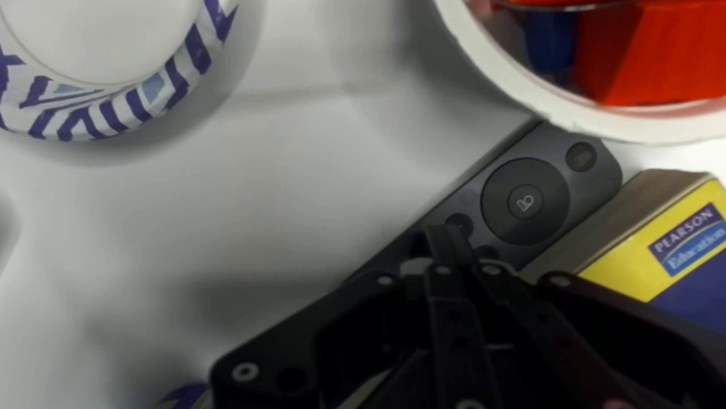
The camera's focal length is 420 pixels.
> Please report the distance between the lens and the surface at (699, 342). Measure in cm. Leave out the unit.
9.5
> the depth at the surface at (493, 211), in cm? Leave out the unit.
18.8
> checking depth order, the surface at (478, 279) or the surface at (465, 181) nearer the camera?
surface at (478, 279)
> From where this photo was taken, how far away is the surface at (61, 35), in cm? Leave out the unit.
19.0
